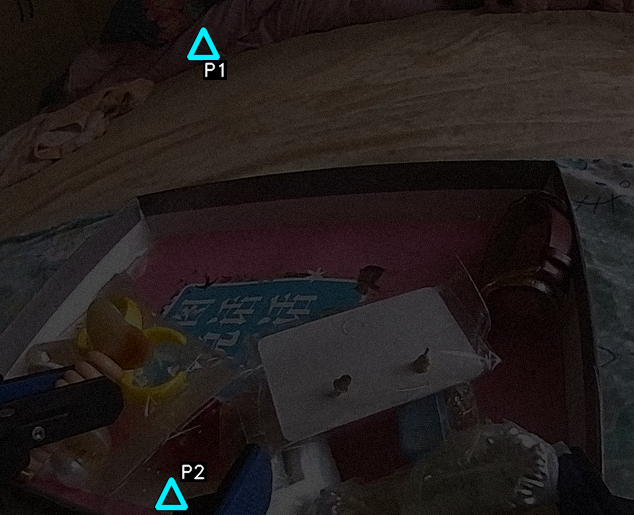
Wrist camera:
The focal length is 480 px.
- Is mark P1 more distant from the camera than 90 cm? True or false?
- true
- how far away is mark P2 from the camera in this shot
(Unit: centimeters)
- 16.5 cm
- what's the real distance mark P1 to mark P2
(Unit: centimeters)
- 142.0 cm
